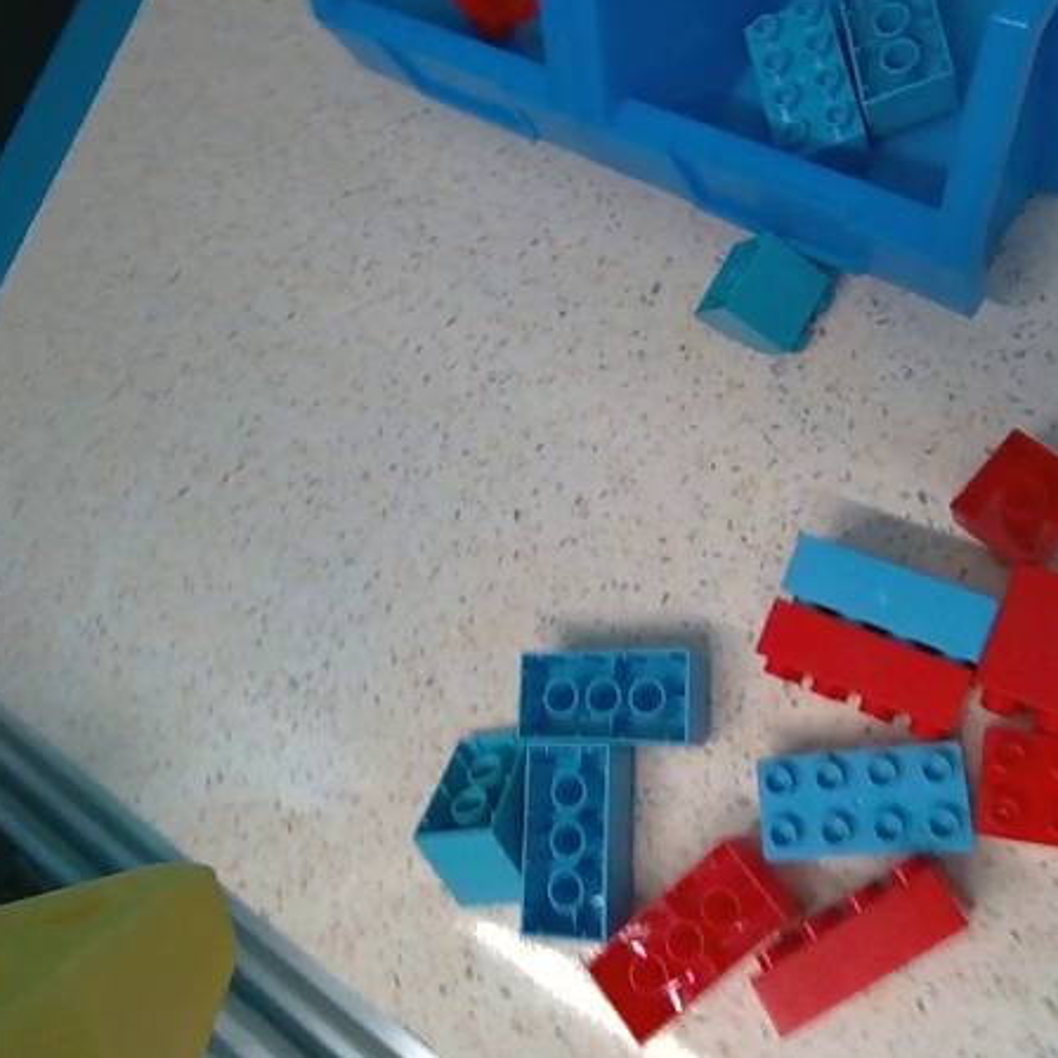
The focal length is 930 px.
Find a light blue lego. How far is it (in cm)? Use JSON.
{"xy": [926, 610], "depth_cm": 27.4}
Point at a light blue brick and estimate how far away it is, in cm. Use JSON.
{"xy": [893, 27], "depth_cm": 33.5}
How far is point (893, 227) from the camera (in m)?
0.276
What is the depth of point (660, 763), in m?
0.326
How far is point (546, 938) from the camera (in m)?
0.327
